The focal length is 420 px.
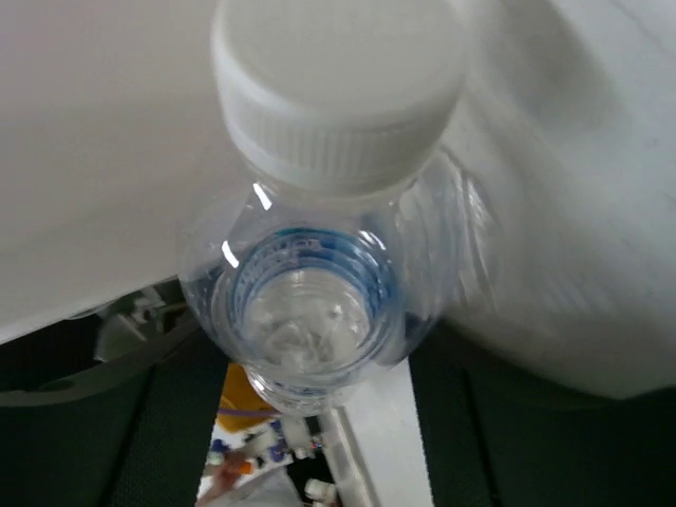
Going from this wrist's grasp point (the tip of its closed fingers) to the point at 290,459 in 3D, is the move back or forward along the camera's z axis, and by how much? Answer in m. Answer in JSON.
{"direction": "forward", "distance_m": 1.038}

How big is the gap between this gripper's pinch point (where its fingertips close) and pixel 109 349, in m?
0.969

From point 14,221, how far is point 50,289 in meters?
0.033

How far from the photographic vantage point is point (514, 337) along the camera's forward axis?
9.2cm

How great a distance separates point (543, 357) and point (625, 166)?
1.75 inches

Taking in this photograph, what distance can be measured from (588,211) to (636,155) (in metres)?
0.012

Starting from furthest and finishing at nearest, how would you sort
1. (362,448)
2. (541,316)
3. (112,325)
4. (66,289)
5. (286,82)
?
(112,325)
(362,448)
(66,289)
(541,316)
(286,82)

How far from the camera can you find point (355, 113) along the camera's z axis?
0.203 feet

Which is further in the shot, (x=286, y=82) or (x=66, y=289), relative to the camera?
(x=66, y=289)

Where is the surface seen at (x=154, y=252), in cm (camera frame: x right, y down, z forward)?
(-6.4, -0.2, 14.5)

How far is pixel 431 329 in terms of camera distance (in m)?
0.115

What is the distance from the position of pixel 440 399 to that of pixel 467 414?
0.021m

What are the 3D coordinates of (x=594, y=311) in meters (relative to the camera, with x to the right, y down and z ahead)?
(0.042, 0.008, 0.067)

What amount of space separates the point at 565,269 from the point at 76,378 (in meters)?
0.093

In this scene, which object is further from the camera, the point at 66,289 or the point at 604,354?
the point at 66,289

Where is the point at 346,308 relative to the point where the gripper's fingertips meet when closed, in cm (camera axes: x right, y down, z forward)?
(0.8, -0.5, -4.9)

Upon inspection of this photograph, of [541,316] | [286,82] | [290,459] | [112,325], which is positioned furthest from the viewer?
[290,459]

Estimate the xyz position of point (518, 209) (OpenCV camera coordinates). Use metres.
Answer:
(0.034, -0.010, 0.078)

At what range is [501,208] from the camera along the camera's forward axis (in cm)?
8.3

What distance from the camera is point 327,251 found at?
0.318 feet

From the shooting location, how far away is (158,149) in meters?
0.114

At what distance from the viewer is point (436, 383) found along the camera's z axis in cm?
10.4

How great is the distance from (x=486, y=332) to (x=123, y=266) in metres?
0.119

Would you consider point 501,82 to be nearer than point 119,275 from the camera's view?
Yes

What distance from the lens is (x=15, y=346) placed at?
0.799 metres

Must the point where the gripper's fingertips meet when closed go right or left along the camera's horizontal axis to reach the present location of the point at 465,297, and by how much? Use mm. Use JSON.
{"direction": "right", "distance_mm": 40}

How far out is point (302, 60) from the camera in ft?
0.203
